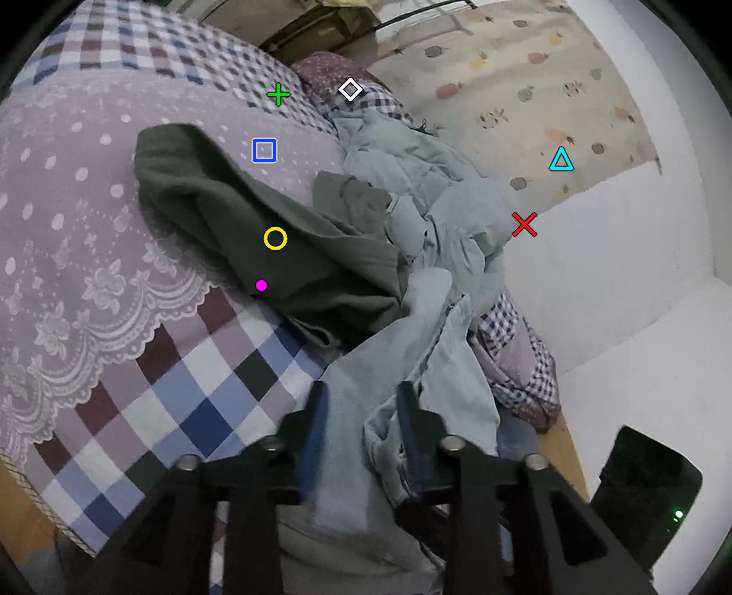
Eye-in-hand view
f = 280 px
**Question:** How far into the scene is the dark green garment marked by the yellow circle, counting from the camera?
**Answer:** 152 millimetres

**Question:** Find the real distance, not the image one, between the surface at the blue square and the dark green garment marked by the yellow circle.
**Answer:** 215 millimetres

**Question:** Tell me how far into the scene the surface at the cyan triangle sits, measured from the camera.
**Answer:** 981 millimetres

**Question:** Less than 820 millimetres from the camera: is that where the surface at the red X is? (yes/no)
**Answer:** No

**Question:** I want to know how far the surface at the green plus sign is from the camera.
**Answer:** 420 millimetres

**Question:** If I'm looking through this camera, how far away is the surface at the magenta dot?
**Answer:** 170 millimetres

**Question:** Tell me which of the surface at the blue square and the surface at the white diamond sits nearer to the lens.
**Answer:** The surface at the blue square

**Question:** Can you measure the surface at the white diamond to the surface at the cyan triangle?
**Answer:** 1117 millimetres

